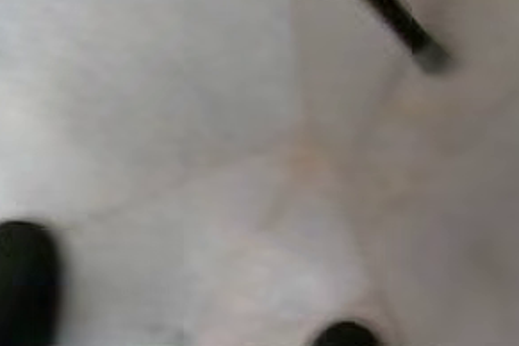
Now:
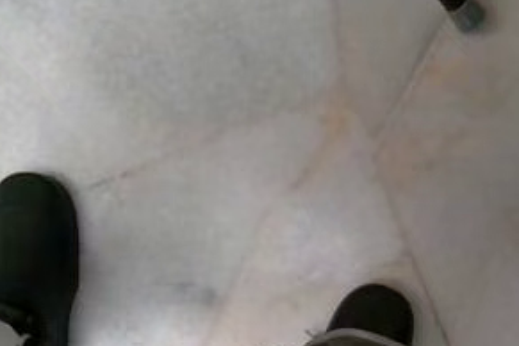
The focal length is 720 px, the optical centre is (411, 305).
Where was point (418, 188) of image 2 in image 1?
[386, 226]
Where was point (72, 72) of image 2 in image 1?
[39, 118]
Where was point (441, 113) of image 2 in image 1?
[407, 152]
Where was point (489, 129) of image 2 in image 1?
[455, 167]
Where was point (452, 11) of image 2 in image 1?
[413, 54]
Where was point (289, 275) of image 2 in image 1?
[260, 315]
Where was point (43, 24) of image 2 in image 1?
[10, 71]
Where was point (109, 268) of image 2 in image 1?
[78, 312]
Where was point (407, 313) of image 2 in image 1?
out of view
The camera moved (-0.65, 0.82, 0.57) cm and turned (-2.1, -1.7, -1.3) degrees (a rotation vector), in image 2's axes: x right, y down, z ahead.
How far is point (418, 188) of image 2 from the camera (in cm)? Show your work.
Match in image 1: (386, 226)
Lens distortion: small
Corrected for the turn = (386, 226) rotated by (2.1, 1.7, 1.3) degrees = (409, 199)
Disparity in y = 199 - 188 = 11 px
Pixels from centre = 199 - 305 = -106 px
Depth = (focal length * move down - pixels from centre * move ahead) / disparity = (720 * 0.82 - (-106) * 0.57) / 11 = (590.4 - (-60.42)) / 11 = 650.82 / 11 = 59.2 cm
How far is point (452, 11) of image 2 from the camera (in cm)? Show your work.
Match in image 1: (413, 54)
Lens distortion: small
Corrected for the turn = (413, 54) rotated by (2.1, 1.7, 1.3) degrees = (441, 24)
Disparity in y = 24 - 11 = 13 px
Pixels from centre = 24 - 305 = -281 px
Depth = (focal length * move down - pixels from centre * move ahead) / disparity = (720 * 0.82 - (-281) * 0.57) / 13 = (590.4 - (-160.17)) / 13 = 750.57 / 13 = 57.7 cm
